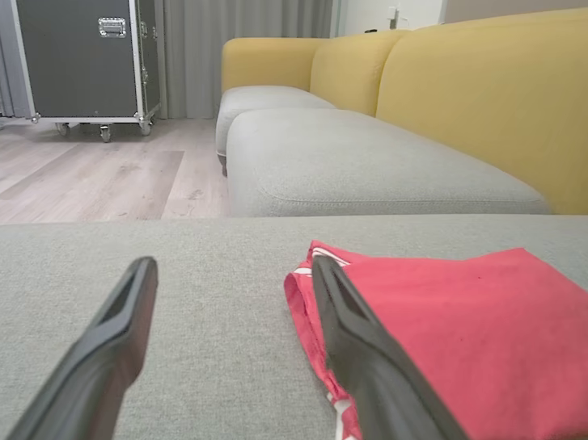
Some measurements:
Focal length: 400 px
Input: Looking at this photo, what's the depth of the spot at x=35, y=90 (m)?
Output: 2.27 m.
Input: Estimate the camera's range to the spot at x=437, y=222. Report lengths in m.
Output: 0.49 m.
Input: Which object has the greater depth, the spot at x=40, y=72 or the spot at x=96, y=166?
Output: The spot at x=40, y=72.
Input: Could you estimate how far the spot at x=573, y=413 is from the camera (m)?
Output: 0.21 m.
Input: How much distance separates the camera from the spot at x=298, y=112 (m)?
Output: 1.41 m.
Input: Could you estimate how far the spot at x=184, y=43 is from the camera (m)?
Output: 3.35 m.
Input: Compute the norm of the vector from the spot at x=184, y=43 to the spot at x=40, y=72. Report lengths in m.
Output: 1.41 m.
